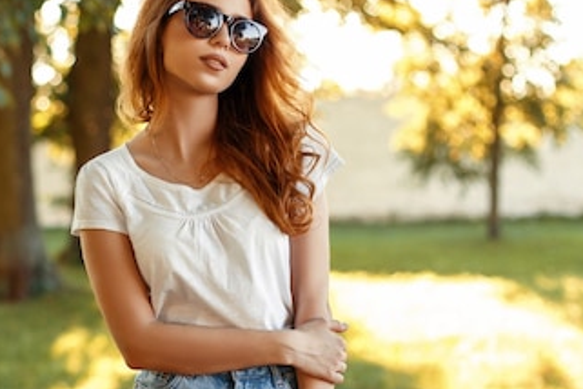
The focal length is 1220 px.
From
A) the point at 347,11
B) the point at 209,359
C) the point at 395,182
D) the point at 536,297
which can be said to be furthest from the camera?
the point at 395,182

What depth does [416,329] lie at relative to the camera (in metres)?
12.0

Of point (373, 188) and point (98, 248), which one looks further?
point (373, 188)

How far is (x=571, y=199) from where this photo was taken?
1027 inches

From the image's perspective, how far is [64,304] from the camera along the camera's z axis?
44.2 feet

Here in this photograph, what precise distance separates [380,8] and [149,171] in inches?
297

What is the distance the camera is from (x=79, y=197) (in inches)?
103

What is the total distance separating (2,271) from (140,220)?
1183 cm

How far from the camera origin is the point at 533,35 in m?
19.5

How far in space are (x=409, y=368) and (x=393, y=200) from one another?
16.5 m

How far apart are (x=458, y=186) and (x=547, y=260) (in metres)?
7.66

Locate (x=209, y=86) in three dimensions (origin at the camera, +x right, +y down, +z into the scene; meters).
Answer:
(-0.18, -0.24, 2.67)

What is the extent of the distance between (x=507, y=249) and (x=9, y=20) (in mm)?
14700

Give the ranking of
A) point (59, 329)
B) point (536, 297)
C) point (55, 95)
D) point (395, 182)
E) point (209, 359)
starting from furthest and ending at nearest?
1. point (395, 182)
2. point (55, 95)
3. point (536, 297)
4. point (59, 329)
5. point (209, 359)

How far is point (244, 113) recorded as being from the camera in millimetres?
2778

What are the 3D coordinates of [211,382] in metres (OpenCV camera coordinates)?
(-0.16, 0.39, 2.50)

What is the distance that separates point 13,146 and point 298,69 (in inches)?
453

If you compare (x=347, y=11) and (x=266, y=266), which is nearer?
(x=266, y=266)

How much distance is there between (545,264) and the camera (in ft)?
59.0

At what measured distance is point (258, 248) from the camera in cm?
256

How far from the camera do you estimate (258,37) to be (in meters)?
2.70

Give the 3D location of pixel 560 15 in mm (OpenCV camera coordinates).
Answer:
(3821, -2548, 17787)

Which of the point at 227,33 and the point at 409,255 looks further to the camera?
the point at 409,255
